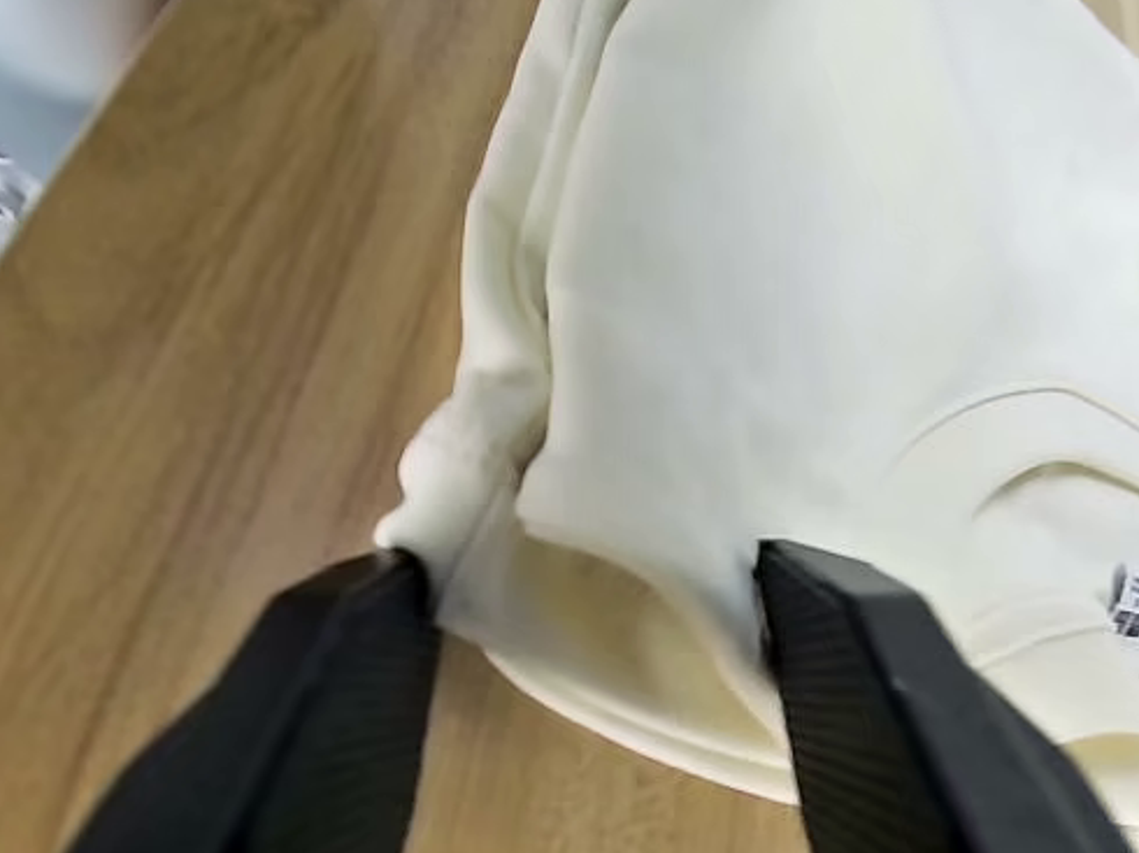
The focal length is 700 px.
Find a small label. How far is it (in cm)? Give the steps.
Position in the image: (1133, 605)
Endpoints: (1130, 570), (1130, 638)
Apparent span = 638 - 570 = 68 px
Physical span ≈ 1.5 cm
Depth = focal length · physical span / apparent span = 700 · 1.5 / 68 = 15.4 cm
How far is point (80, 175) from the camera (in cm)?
10.6
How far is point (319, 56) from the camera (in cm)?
12.7
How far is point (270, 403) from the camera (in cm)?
10.5
